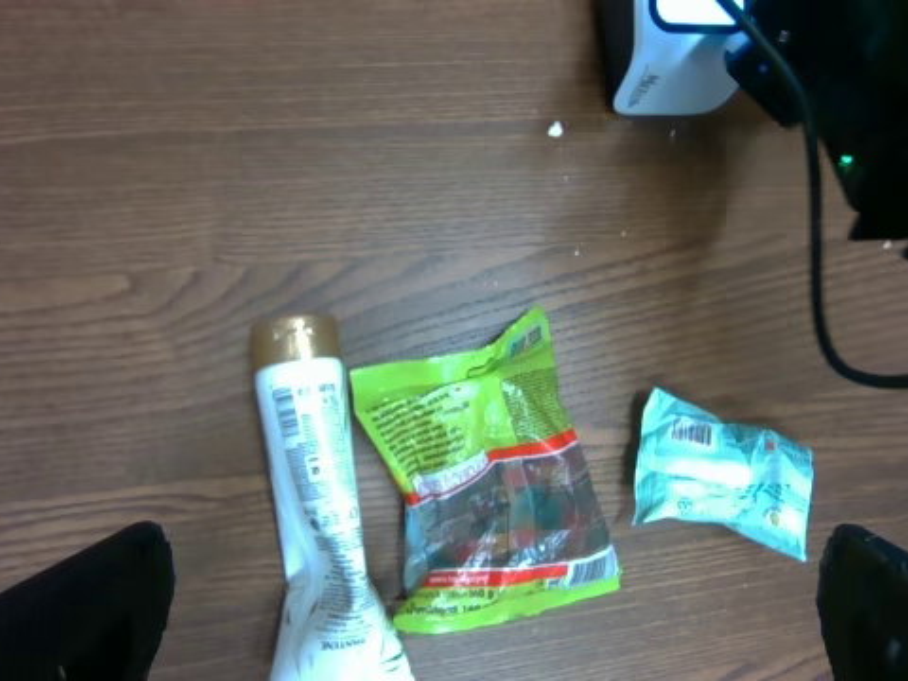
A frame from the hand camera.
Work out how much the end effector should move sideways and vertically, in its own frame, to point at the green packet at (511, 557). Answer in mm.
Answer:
The gripper should go 14 mm right and 184 mm down.
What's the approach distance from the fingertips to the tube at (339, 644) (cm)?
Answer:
Around 13.6 cm to go.
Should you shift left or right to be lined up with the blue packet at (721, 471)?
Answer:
My answer: right.
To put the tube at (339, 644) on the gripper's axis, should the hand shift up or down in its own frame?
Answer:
In the gripper frame, pointing straight at the tube at (339, 644) requires the gripper to move down.
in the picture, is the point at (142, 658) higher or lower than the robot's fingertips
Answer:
In the picture, the point at (142, 658) appears lower than the robot's fingertips.
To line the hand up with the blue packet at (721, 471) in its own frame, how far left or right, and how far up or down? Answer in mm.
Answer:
Aligning the claw with the blue packet at (721, 471) in the gripper frame takes 140 mm right and 159 mm down.
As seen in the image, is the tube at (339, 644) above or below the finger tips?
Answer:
The tube at (339, 644) appears below the finger tips in the image.
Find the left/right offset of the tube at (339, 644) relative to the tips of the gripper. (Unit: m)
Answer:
That's 0.073 m left.
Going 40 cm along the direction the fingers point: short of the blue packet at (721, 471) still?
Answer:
nope
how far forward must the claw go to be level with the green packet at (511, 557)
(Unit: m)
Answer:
About 0.183 m along the axis.
